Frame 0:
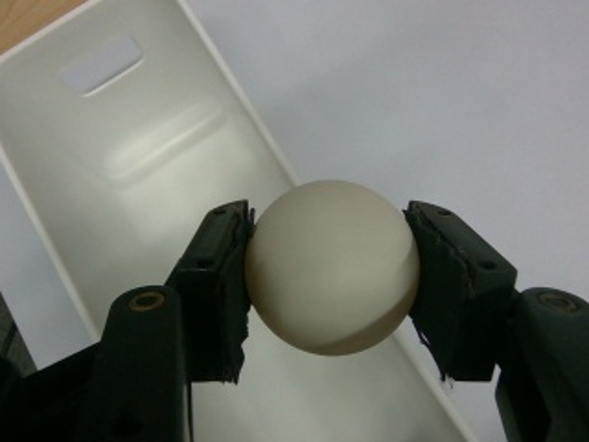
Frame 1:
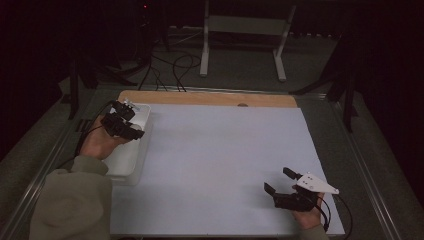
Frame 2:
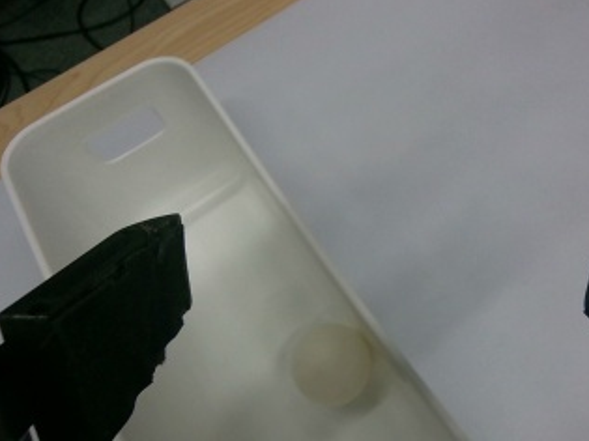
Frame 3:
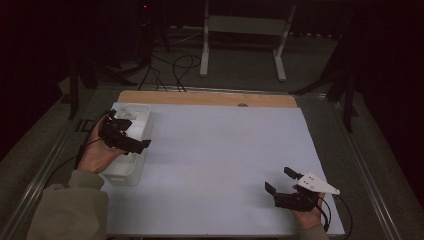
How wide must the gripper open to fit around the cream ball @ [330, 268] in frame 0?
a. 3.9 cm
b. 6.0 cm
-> a
